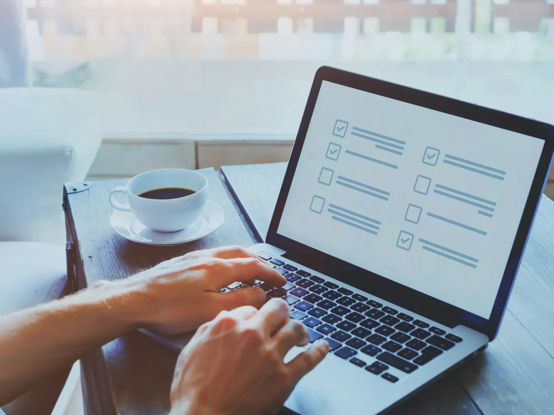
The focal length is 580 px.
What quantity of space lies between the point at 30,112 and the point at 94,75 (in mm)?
439

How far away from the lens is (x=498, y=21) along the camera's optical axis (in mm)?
1702

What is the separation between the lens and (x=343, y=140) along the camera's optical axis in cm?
80

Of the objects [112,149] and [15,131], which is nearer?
[15,131]

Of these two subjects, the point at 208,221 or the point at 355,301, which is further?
the point at 208,221

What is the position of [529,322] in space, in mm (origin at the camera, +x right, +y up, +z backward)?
(314, -143, -718)

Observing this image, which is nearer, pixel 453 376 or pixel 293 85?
pixel 453 376

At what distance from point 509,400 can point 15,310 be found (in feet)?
2.67

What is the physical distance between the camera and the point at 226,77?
1759 millimetres

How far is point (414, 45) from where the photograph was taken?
1.74 metres

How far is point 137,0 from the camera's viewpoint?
160cm

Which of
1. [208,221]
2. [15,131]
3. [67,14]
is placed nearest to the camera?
[208,221]

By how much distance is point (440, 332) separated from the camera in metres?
0.66

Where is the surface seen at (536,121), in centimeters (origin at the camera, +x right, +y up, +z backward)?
(28, 9, -63)

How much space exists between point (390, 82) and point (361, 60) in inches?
40.0

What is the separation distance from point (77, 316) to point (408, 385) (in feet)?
1.20

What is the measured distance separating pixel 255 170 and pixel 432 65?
0.84 m

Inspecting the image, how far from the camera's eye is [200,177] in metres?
0.92

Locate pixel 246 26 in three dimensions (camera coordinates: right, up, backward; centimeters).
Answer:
(-9, 53, -168)

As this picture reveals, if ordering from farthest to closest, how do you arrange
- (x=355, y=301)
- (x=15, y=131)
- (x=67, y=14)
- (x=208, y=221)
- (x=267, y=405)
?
(x=67, y=14) > (x=15, y=131) > (x=208, y=221) > (x=355, y=301) > (x=267, y=405)

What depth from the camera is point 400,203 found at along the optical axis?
74cm

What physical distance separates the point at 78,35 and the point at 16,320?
1.21 meters

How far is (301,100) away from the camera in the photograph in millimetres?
1811
